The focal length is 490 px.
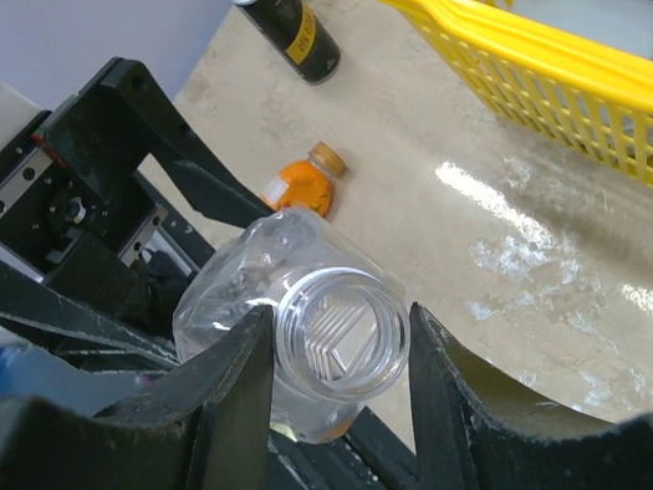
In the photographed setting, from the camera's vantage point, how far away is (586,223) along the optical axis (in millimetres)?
404

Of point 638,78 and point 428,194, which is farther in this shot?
point 428,194

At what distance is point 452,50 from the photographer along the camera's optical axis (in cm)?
34.1

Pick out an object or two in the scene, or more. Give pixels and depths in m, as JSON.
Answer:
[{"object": "small orange juice bottle", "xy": [304, 183], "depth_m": 0.514}, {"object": "dark can", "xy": [277, 3], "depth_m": 0.482}]

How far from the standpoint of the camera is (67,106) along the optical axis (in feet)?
0.768

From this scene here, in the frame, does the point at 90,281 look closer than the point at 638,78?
No

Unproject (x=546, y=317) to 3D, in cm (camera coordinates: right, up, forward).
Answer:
(18.7, -6.2, 40.5)

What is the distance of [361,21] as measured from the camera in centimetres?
58.3

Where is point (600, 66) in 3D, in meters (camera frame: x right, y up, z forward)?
(0.112, 0.073, 0.195)

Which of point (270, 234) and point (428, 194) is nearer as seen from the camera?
point (270, 234)

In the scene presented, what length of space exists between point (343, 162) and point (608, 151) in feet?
0.865

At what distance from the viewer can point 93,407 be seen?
2.227 feet

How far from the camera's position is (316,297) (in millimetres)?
154

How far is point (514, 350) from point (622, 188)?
16.2 centimetres

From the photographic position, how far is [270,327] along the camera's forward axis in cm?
12.1

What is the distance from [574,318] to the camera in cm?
39.3

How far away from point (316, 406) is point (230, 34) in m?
0.662

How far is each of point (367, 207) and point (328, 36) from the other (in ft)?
0.670
